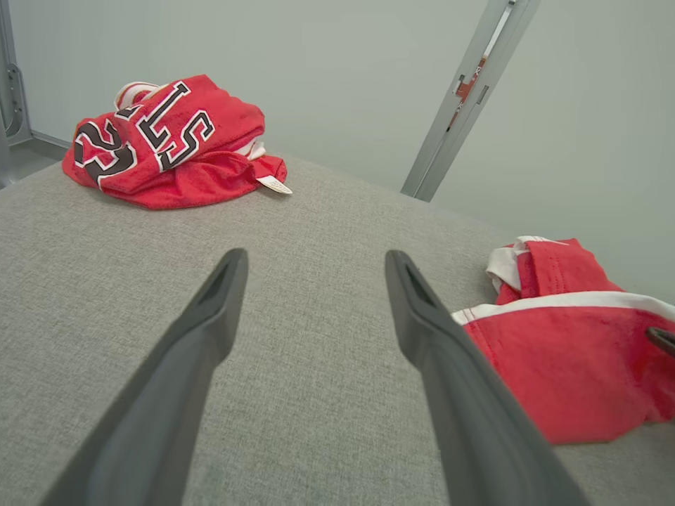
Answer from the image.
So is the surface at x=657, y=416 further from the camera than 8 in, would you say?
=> Yes
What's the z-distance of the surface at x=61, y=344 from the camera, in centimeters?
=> Approx. 17.3 cm
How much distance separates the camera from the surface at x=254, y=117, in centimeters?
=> Approx. 36.2 cm
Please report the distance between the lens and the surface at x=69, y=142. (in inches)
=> Approx. 31.9 in
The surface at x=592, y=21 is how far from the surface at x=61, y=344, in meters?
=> Approx. 0.829 m
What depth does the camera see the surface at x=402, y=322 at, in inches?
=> Approx. 3.5 in
